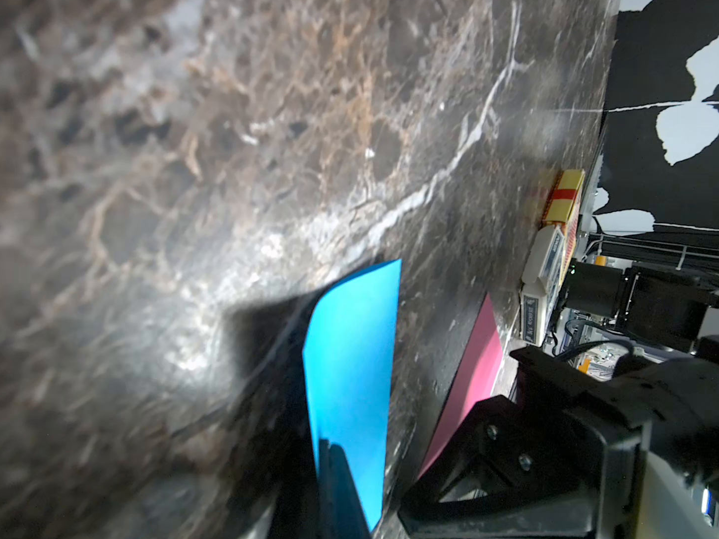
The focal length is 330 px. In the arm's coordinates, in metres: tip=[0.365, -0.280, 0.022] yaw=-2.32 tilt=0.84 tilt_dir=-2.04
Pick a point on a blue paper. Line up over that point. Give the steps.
Blue paper: pixel (349, 342)
Where the gripper would land: (308, 448)
Offset right in the image ≈ 0.015 m
Offset up in the image ≈ 0.028 m
Image right, in the arm's axes = (cos(yaw), sin(yaw)) = (cos(-2.32), sin(-2.32)) = (-0.681, -0.732)
Image up, in the arm's axes = (-sin(yaw), cos(yaw)) = (0.732, -0.681)
Move = offset right × image right + offset up × image up = 0.015 × (-0.681, -0.732) + 0.028 × (0.732, -0.681) = (0.010, -0.030) m
Target = tip + move = (0.365, -0.280) + (0.010, -0.030) = (0.375, -0.310) m
Distance to move = √(0.010² + (-0.030)²) = 0.032 m
Lined up to begin with (within 0.02 m)? 0.032 ≥ 0.02, so no
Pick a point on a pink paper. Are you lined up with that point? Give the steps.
Pink paper: pixel (482, 360)
Where the gripper would land: (308, 448)
Offset right in the image ≈ 0.179 m
Offset up in the image ≈ -0.049 m (measured parallel to the ground, though from here the point appears above the landing spot)
Image right, in the arm's axes = (cos(yaw), sin(yaw)) = (cos(-2.32), sin(-2.32)) = (-0.681, -0.732)
Image up, in the arm's axes = (-sin(yaw), cos(yaw)) = (0.732, -0.681)
Move = offset right × image right + offset up × image up = 0.179 × (-0.681, -0.732) + (-0.049) × (0.732, -0.681) = (-0.158, -0.098) m
Target = tip + move = (0.365, -0.280) + (-0.158, -0.098) = (0.207, -0.378) m
Distance to move = √((-0.158)² + (-0.098)²) = 0.186 m
Lined up (within 0.02 m)? 0.186 ≥ 0.02, so no
